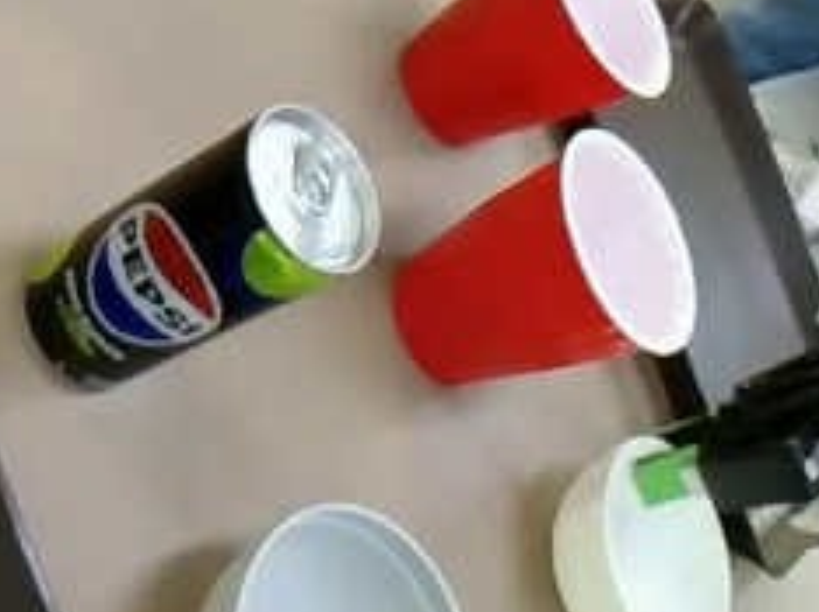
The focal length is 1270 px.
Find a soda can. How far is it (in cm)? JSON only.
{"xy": [271, 215], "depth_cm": 32.5}
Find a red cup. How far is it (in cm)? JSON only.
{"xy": [558, 36], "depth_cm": 56.3}
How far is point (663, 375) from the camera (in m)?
0.766
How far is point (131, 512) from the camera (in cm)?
42.9
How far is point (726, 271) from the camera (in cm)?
87.1
